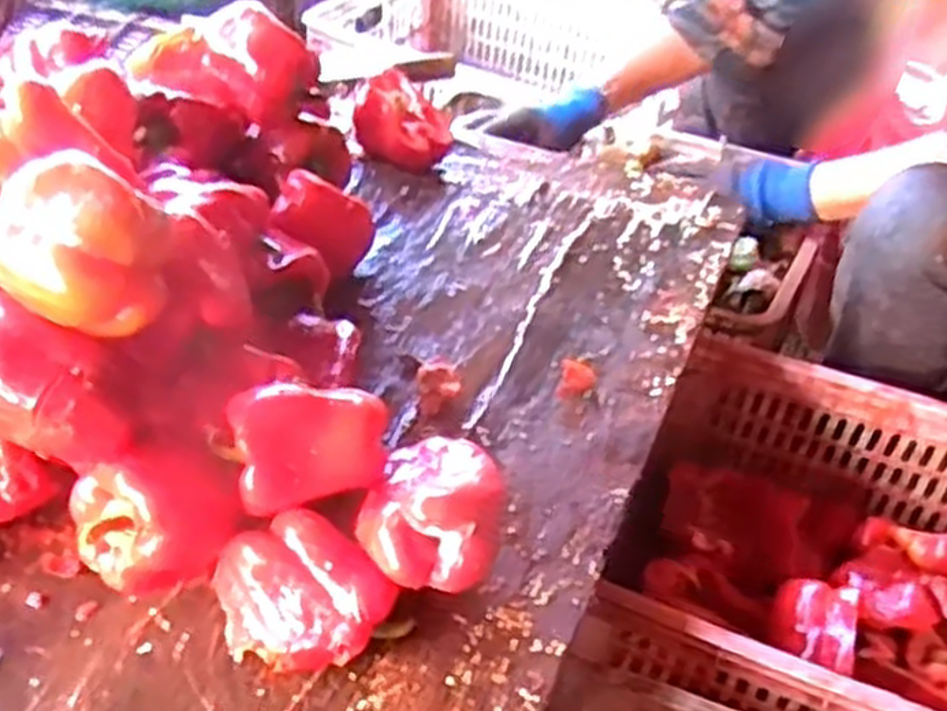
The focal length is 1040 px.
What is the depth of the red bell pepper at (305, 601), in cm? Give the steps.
Opposite edges: (214, 591), (398, 591)
Physical span ≈ 11.6 cm
Span in the image = 398 − 214 = 184 px
Depth = focal length × physical span / span in the image = 1040 × 11.6 / 184 = 65.6 cm
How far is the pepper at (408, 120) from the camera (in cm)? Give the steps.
Opposite edges: (356, 90), (438, 162)
Physical span ≈ 11.5 cm
Span in the image = √((438 − 356)² + (162 − 90)²) = 109 px
Depth = focal length × physical span / span in the image = 1040 × 11.5 / 109 = 109.7 cm
